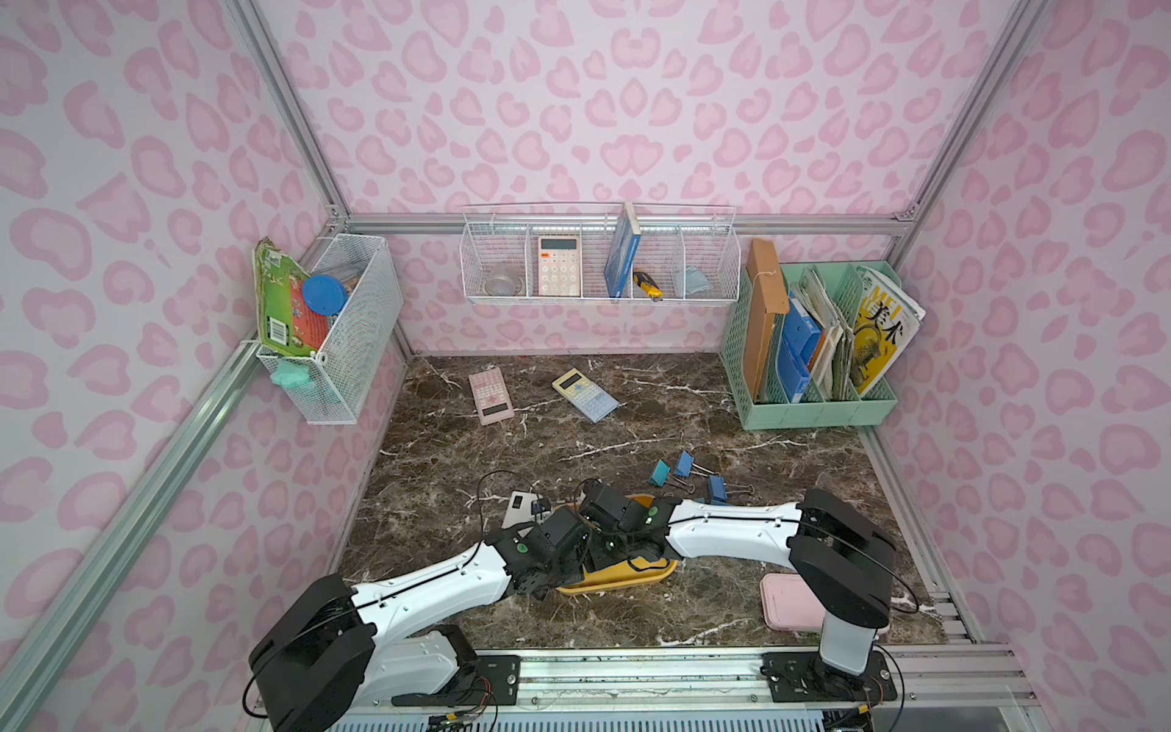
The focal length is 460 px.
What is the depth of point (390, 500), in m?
0.97
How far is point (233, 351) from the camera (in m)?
0.69
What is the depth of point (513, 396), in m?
1.14
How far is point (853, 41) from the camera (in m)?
0.76
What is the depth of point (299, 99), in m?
0.80
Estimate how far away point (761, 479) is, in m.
0.99
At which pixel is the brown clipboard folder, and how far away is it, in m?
(768, 299), 0.851 m
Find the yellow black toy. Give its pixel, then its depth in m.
(642, 280), 0.975 m
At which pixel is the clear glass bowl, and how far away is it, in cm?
(499, 287), 98.4 cm
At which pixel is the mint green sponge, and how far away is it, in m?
(288, 372), 0.645 m
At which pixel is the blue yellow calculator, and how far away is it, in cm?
(593, 400), 111.0 cm
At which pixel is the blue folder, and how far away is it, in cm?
(801, 334), 97.9 cm
